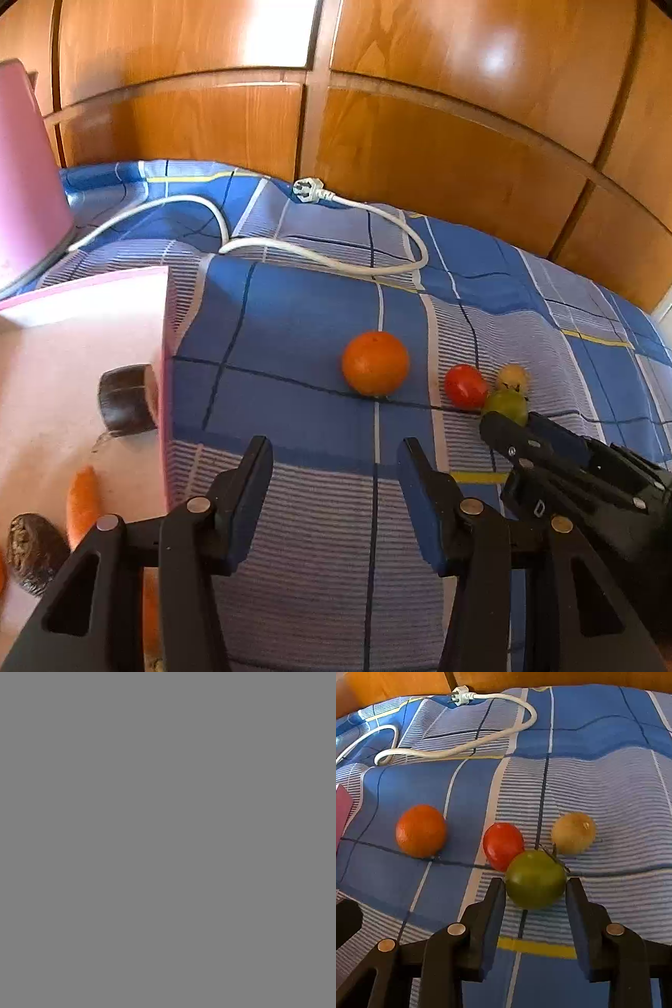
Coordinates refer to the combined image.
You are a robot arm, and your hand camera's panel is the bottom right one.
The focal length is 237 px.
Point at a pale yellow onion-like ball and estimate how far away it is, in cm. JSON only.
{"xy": [574, 832], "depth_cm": 13.5}
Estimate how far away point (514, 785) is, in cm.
18.1
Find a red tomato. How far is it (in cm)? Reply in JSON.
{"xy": [503, 846], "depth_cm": 13.6}
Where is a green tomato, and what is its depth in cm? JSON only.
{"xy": [535, 878], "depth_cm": 11.2}
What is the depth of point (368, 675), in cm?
28.7
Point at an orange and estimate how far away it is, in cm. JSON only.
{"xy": [421, 831], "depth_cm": 14.4}
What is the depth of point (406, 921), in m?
0.131
